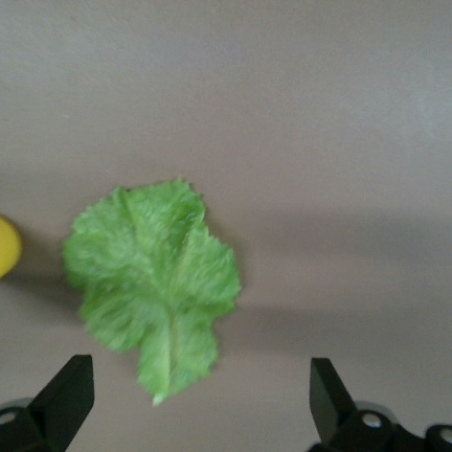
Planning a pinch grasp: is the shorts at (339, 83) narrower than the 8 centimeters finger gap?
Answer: I don't see any shorts in this image.
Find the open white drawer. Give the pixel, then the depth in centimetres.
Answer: I can't spot any open white drawer.
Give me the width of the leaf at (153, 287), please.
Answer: 10.9 centimeters.
